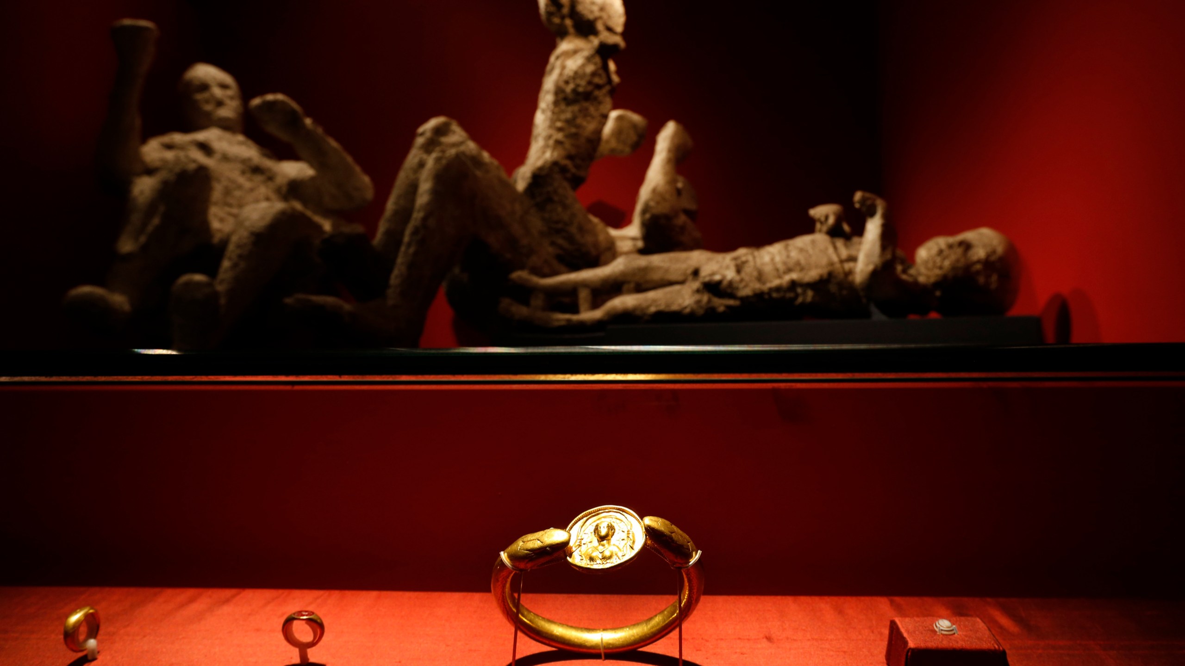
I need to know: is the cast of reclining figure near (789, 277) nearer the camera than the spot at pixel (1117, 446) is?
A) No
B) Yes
A
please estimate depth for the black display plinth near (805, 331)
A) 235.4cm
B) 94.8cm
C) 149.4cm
C
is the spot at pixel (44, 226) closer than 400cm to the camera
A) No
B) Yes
B
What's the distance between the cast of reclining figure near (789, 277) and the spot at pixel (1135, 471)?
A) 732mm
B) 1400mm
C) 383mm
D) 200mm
A
